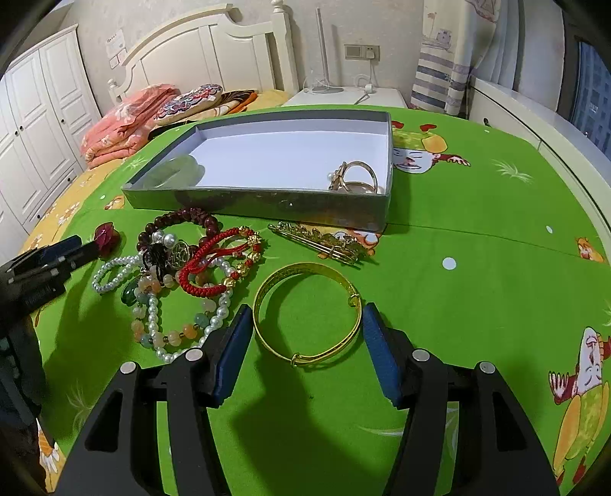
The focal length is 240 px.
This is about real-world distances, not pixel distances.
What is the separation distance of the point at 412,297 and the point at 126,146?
4.783 ft

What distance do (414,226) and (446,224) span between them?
0.091ft

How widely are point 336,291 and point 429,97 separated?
925mm

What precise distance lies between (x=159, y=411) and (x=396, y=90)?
133.6 cm

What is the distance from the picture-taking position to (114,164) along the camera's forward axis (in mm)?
931

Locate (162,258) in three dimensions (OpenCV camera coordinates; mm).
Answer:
(-111, 4, 157)

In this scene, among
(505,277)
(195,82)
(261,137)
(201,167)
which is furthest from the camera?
(195,82)

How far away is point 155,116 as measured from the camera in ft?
2.670

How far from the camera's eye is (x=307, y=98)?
883 mm

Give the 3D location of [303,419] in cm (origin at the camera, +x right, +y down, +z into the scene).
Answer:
(-0.2, 8.2, 9.4)

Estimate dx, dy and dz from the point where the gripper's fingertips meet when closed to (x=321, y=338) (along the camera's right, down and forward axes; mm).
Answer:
(6, 9, -9)

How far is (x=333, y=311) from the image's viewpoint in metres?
0.129

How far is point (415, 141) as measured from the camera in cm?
24.1

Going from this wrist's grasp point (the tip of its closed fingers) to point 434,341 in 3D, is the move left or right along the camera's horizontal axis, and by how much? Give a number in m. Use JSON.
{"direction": "right", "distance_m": 0.068}

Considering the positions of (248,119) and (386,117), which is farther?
(248,119)

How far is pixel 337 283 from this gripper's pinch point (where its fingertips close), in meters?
0.027

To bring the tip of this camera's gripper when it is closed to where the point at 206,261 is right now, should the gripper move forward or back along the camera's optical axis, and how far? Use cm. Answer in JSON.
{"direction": "forward", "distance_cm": 2.3}

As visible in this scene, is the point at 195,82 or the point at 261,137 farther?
the point at 195,82

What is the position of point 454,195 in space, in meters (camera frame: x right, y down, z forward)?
(0.130, -0.050, 0.175)

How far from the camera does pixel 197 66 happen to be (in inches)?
37.83

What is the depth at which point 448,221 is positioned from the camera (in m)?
0.157

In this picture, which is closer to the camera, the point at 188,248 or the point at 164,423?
the point at 164,423

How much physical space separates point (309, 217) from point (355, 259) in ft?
0.152

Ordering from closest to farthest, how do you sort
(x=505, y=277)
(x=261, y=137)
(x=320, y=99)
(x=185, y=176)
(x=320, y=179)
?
(x=505, y=277), (x=320, y=179), (x=185, y=176), (x=261, y=137), (x=320, y=99)

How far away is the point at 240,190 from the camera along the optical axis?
16.4cm

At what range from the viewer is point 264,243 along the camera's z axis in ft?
0.546

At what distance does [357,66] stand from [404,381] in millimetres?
1303
